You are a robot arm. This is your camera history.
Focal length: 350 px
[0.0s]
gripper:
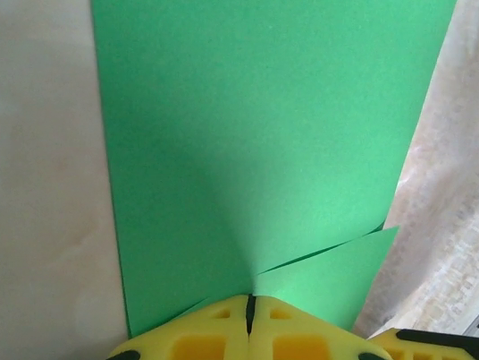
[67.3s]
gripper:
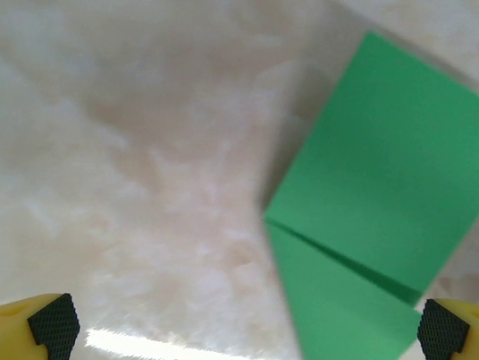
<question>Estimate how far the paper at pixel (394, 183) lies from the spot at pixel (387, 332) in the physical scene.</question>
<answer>Roughly 7.3 centimeters.</answer>
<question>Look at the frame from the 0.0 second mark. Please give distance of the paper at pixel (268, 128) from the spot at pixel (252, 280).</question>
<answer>About 4.1 centimeters apart.</answer>
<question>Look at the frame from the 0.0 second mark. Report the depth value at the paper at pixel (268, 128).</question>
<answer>That's 7.3 centimeters.</answer>
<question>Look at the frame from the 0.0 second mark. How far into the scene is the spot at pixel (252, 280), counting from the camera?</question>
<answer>9.1 centimeters from the camera.</answer>
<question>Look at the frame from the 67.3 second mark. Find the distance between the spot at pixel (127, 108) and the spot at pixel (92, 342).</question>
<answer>They're about 10.9 centimeters apart.</answer>
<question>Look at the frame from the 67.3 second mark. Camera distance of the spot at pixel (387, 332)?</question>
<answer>About 16.8 centimeters.</answer>
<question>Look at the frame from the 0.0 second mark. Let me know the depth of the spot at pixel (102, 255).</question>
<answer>About 6.1 centimeters from the camera.</answer>
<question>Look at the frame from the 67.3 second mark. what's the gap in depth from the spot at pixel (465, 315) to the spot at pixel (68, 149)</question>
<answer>The gap is 7.6 centimeters.</answer>
